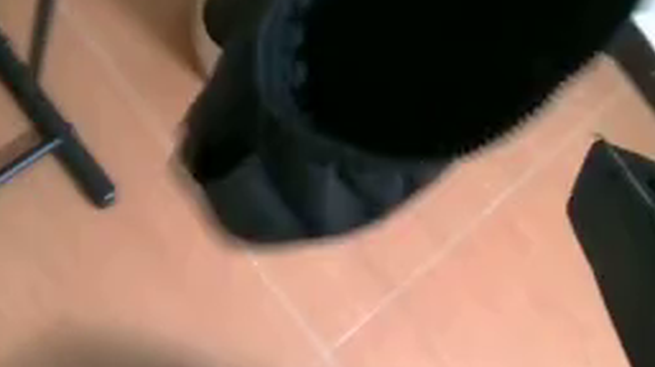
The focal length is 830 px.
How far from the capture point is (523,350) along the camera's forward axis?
1.426 m

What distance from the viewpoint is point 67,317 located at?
45.35 inches

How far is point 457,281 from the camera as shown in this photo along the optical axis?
55.64 inches

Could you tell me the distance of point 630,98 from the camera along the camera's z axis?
166.4 cm

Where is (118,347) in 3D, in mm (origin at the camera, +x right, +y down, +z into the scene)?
(-304, 236, 1169)

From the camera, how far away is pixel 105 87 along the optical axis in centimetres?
126.2

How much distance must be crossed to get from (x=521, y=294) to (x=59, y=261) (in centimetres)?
76.6

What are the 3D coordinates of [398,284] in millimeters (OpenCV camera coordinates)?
(107, 162, 1370)

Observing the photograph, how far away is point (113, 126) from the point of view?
4.101ft

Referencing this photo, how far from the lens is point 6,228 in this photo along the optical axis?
114.8cm

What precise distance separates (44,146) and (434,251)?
65.0 centimetres

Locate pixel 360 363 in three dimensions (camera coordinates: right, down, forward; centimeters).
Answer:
(4.5, 27.9, 130.9)

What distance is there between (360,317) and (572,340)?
0.388 m

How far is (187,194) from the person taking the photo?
4.166 ft

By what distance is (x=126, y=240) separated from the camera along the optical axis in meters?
1.213
